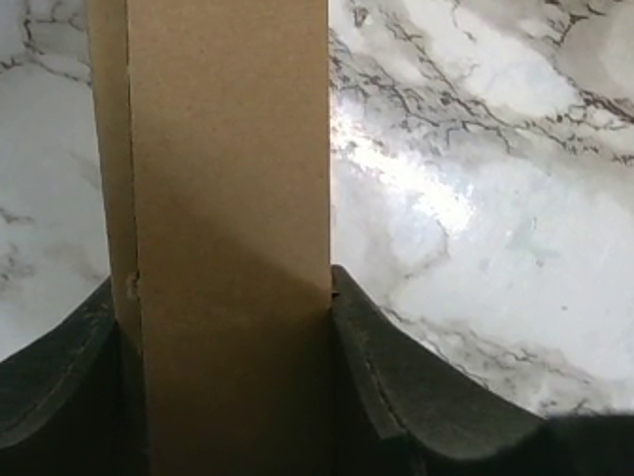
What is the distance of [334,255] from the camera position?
258 mm

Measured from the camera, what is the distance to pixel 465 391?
0.09 metres

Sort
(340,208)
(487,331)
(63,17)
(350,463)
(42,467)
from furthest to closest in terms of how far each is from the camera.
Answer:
(487,331)
(340,208)
(63,17)
(350,463)
(42,467)

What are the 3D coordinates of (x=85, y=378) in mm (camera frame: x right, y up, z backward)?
(-29, -17, -92)

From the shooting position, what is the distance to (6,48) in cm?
21.5

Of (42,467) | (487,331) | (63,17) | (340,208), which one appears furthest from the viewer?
(487,331)

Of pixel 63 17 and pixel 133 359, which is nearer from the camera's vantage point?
pixel 133 359

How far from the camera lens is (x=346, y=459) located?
103 millimetres

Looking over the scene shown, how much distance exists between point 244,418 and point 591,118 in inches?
8.01

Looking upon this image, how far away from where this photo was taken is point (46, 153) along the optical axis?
22.5 centimetres

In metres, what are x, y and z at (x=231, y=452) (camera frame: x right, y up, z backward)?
(-0.014, -0.034, -0.119)

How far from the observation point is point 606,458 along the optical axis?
35 millimetres

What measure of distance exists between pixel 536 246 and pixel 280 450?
0.18 metres

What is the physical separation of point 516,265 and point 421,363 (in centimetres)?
19.1

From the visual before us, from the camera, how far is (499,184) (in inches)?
10.58

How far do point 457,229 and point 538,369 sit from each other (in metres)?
0.07

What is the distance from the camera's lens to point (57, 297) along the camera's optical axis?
0.24 meters

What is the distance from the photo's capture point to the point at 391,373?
3.63 inches

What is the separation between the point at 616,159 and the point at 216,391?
213mm

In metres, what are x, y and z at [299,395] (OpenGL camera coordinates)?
(-0.003, -0.025, -0.120)

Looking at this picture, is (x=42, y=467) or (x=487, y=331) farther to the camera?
(x=487, y=331)

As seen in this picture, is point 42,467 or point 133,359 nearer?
point 42,467

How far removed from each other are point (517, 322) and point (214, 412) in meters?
0.19
